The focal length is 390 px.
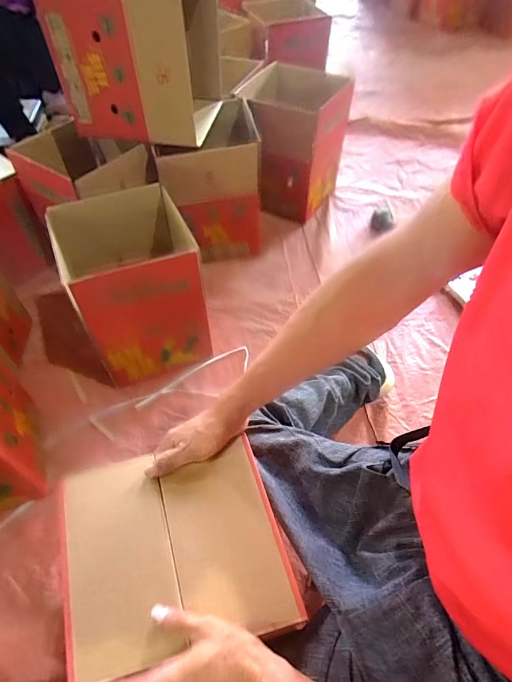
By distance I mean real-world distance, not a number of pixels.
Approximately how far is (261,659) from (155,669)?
105 mm

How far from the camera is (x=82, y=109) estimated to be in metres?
1.21

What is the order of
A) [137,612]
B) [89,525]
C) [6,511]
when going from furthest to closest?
[6,511] → [89,525] → [137,612]

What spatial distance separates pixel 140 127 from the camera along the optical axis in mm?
1167

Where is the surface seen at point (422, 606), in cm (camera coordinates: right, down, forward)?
(16.3, 26.5, 32.9)

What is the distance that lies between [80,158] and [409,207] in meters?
1.21

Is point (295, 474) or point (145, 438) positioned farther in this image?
point (145, 438)

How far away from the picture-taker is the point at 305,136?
1.40 m

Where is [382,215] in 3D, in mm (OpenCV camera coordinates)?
(476, -410, 1671)

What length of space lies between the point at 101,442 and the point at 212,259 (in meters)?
0.67

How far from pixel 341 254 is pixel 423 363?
0.60 metres

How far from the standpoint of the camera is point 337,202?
5.309 feet

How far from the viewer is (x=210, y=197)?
3.854 feet

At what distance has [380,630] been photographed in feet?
1.06

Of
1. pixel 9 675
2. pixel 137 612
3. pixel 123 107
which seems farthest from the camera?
pixel 123 107

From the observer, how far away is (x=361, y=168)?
1.78m

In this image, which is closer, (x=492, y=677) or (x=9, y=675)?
(x=492, y=677)

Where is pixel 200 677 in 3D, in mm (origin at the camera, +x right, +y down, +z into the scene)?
(-51, 308, 284)

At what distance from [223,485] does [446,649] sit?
292 mm

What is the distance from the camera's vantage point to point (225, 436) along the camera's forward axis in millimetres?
476

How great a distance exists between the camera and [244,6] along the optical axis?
2.15 meters

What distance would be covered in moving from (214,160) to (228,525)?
37.70 inches

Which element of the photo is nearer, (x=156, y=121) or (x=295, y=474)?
(x=295, y=474)
